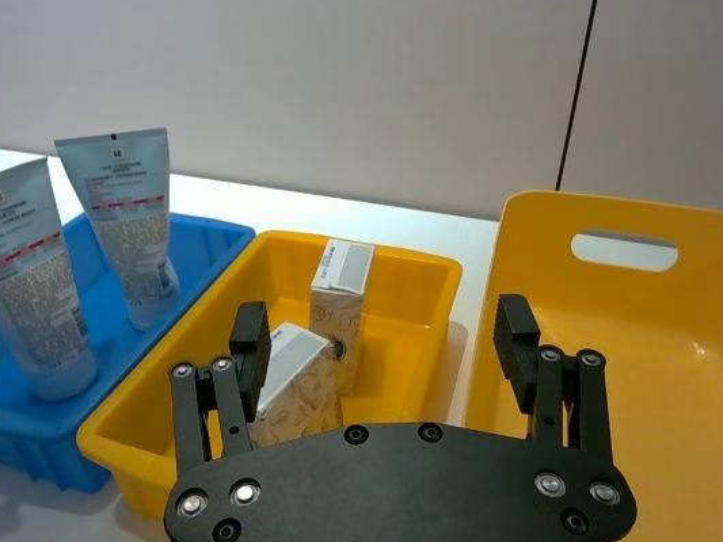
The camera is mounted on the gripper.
**Question:** What is the depth value of point column 324, row 306?
**Answer:** 355 mm

**Question:** In this image, which is closer: point column 457, row 405 or point column 429, row 81?
**Answer:** Point column 457, row 405

**Question:** Point column 242, row 14 or point column 244, row 190: which one is nearer the camera?
**Answer:** Point column 242, row 14

**Question:** Depth reading at point column 590, row 134?
**Answer:** 520 mm

**Question:** Where along the depth axis is point column 375, row 115, counting from the camera?
**Answer:** 594 mm

**Question:** In three-dimensional space, how far apart are point column 324, row 306 and point column 457, row 405?
**Answer:** 127 mm

